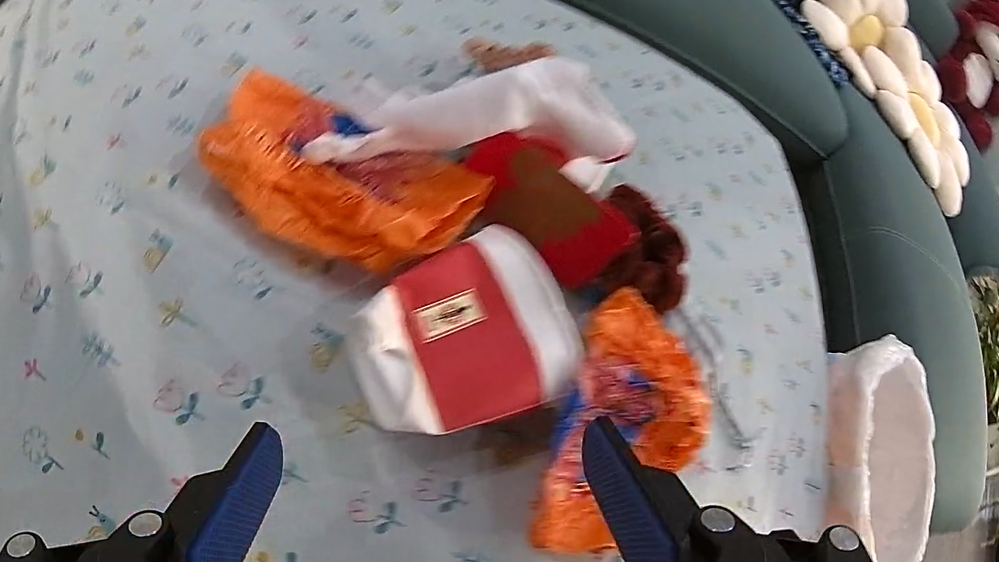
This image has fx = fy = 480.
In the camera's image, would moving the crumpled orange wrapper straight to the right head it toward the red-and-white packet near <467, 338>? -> no
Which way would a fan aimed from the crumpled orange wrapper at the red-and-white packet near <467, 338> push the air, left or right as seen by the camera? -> left
